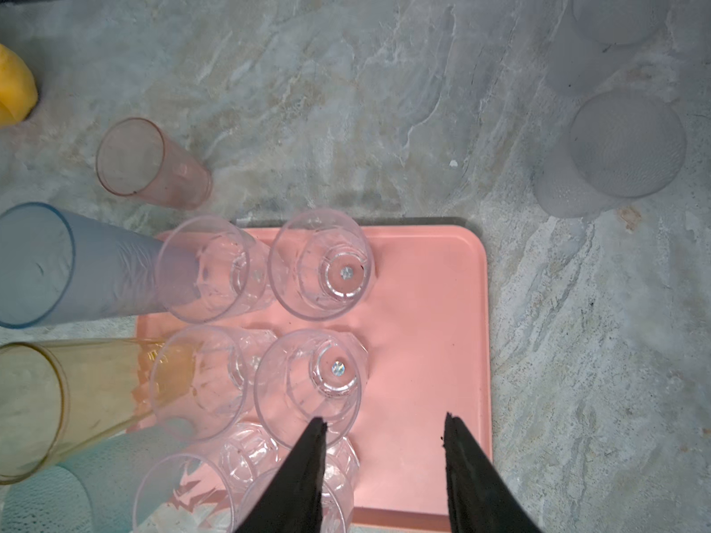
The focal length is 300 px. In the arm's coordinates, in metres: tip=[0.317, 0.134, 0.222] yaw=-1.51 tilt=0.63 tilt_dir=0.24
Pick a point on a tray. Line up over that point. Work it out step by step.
Tray: pixel (417, 323)
Where the gripper would land: (406, 348)
Gap right in the image: about 0.011 m
Gap up in the image: about 0.023 m
Image right, in the arm's axes = (cos(yaw), sin(yaw)) = (cos(-1.51), sin(-1.51)) = (0.061, -0.998)
Image up, in the arm's axes = (-sin(yaw), cos(yaw)) = (0.998, 0.061)
Move = gap right * image right + gap up * image up = 0.011 * (0.061, -0.998) + 0.023 * (0.998, 0.061) = (0.024, -0.010) m
Target = tip + move = (0.317, 0.134) + (0.024, -0.010) = (0.341, 0.124) m
Length of the move = sqrt(0.024^2 + (-0.010)^2) = 0.026 m
Lined up before the move (within 0.02 m)? 0.026 >= 0.02, so no
